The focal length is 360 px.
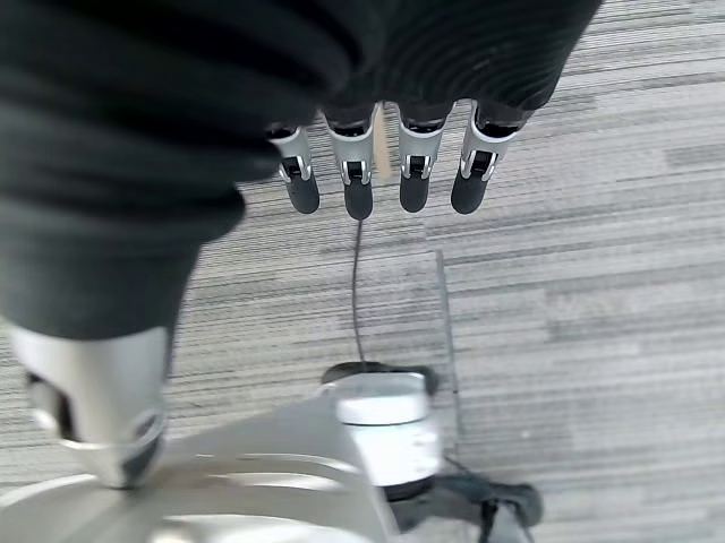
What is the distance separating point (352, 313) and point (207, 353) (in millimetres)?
252

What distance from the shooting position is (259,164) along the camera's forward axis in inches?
2.61

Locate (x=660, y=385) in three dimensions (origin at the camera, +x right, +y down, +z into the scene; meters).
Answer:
(0.475, 0.145, 0.531)

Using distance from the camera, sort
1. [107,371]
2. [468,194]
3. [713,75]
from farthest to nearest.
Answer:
[713,75], [468,194], [107,371]

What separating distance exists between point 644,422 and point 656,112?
0.47 metres

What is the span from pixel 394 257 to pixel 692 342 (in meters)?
0.46

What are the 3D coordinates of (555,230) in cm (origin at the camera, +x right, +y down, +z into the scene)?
(32.4, -8.9, 54.8)

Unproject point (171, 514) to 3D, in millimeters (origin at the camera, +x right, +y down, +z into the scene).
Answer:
(-51, 68, 107)

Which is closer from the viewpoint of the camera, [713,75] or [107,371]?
[107,371]

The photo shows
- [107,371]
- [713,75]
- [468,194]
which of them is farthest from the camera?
[713,75]

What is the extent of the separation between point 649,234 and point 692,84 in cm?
23.6

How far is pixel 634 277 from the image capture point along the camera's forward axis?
539 millimetres

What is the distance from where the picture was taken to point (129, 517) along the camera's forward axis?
0.10 meters

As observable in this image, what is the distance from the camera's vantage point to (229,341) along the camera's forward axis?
0.59 metres

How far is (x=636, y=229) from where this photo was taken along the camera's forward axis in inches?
21.17

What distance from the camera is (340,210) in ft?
1.89

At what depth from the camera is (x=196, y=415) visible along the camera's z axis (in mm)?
601

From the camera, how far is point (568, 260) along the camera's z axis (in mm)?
547

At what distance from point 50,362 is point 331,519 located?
0.10m

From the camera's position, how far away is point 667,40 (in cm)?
52.7

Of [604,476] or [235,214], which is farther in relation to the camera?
[604,476]

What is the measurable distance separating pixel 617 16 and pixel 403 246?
0.48 m
